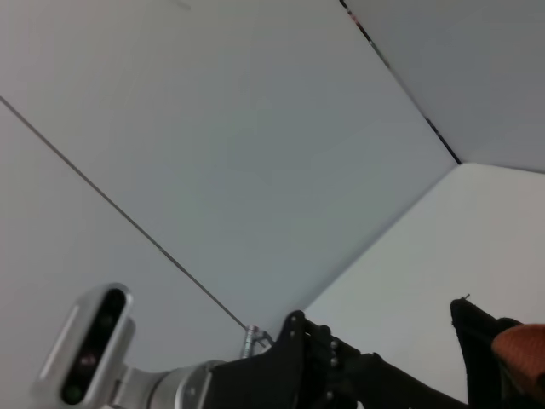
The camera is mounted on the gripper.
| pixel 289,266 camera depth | 76.0 centimeters |
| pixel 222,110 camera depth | 68.6 centimeters |
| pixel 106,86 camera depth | 64.2 centimeters |
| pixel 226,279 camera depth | 73.9 centimeters |
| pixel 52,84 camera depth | 62.6 centimeters |
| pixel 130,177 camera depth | 67.3 centimeters |
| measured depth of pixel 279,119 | 70.9 centimeters |
